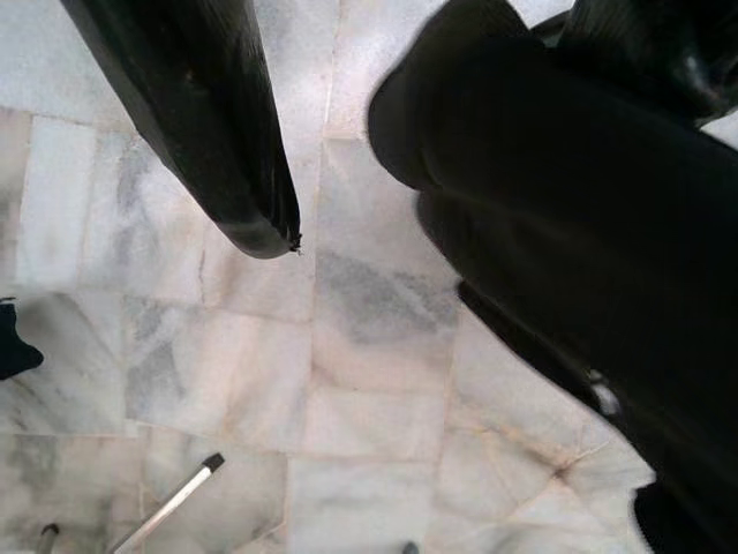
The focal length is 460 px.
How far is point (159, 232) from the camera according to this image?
79.3 centimetres

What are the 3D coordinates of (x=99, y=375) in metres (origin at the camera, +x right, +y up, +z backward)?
(-0.521, -0.176, -0.887)

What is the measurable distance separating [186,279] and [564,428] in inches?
28.70

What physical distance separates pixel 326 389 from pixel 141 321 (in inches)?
14.37

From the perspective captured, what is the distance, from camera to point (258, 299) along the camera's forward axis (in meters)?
0.805

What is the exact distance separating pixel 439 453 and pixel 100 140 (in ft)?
2.636

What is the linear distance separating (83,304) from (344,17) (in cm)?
67.8

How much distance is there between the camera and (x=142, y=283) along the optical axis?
82.3cm

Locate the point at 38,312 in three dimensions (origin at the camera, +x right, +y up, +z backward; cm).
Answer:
(-62.5, -5.2, -86.6)

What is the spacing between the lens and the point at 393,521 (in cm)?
89.8

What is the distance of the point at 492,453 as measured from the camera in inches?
33.04

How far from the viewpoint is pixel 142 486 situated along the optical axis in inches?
37.34

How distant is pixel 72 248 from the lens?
2.694ft

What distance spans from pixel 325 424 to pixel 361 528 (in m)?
0.240

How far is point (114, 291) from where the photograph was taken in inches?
32.86

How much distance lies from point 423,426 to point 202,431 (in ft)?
1.408

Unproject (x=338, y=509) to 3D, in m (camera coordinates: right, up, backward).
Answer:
(-0.059, -0.444, -0.905)

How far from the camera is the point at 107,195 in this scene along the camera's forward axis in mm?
785
